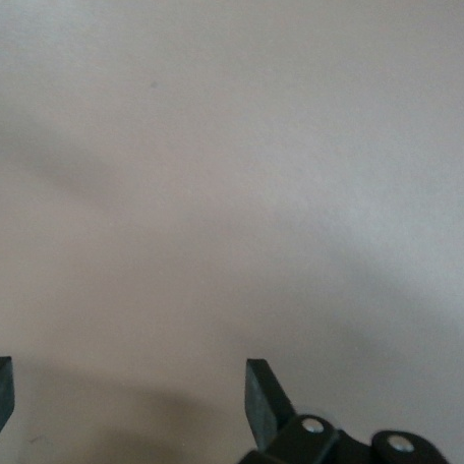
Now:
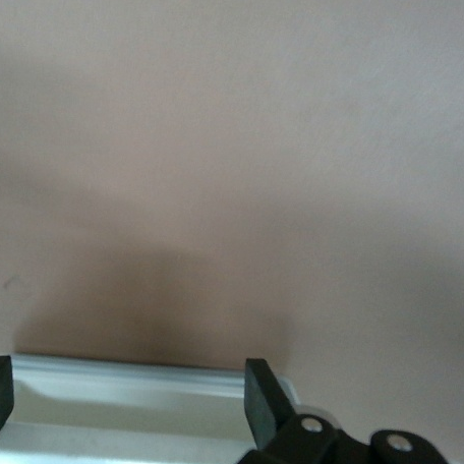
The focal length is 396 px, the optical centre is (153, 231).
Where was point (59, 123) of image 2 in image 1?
[111, 338]
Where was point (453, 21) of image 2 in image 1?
[411, 329]
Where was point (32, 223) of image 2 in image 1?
[69, 402]
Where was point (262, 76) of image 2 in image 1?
[274, 337]
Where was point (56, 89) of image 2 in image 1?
[115, 315]
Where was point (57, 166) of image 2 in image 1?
[101, 366]
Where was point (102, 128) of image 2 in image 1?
[145, 348]
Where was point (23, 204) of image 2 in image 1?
[66, 387]
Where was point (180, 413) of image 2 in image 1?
out of view
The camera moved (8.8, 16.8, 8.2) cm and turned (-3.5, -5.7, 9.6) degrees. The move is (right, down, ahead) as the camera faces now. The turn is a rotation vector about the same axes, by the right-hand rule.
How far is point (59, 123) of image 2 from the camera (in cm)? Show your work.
Same point in image 1: (111, 338)
Lens distortion: small
With the camera's turn undone = (111, 338) rotated by (3.5, 5.7, -9.6) degrees = (167, 314)
Parallax in y = 314 - 123 = 191 px
Pixels from centre = 314 - 231 = 83 px
Depth = (focal length * move down - pixels from centre * move ahead) / parallax = (396 * 16.8 - 83 * 8.2) / 191 = (6652.8 - 680.6) / 191 = 5972.2 / 191 = 31.3 cm
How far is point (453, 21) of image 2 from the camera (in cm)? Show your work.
Same point in image 1: (411, 329)
Lens distortion: small
With the camera's turn undone = (411, 329) rotated by (3.5, 5.7, -9.6) degrees = (480, 260)
Parallax in y = 260 - 21 = 239 px
Pixels from centre = 260 - 231 = 29 px
Depth = (focal length * move down - pixels from centre * move ahead) / parallax = (396 * 16.8 - 29 * 8.2) / 239 = (6652.8 - 237.8) / 239 = 6415 / 239 = 26.8 cm
